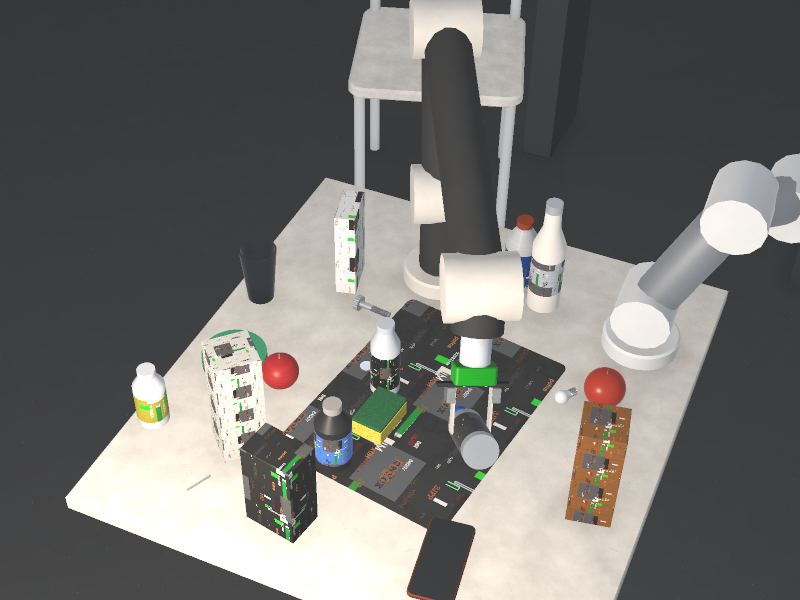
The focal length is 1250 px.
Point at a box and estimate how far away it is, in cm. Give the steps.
Pixel: (279, 482)
Edge pixels: (243, 485), (315, 480)
Size in the image = √((315 − 243)² + (485 − 480)²) = 72 px
Real size ≈ 10.9 cm
Distance from the camera = focal length × real size / size in the image = 1250 × 10.9 / 72 = 189.2 cm
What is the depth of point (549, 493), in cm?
197.2
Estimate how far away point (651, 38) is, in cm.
420.4
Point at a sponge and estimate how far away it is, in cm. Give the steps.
Pixel: (379, 415)
Edge pixels: (362, 436), (395, 394)
Size in the image = √((395 − 362)² + (436 − 394)²) = 53 px
Real size ≈ 9.2 cm
Distance from the camera = focal length × real size / size in the image = 1250 × 9.2 / 53 = 217.0 cm
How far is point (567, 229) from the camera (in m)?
3.440
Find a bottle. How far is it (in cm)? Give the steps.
Pixel: (547, 261)
Edge pixels: (532, 253), (564, 257)
Size in the image = √((564 − 532)² + (257 − 253)²) = 32 px
Real size ≈ 5.6 cm
Distance from the camera = focal length × real size / size in the image = 1250 × 5.6 / 32 = 218.8 cm
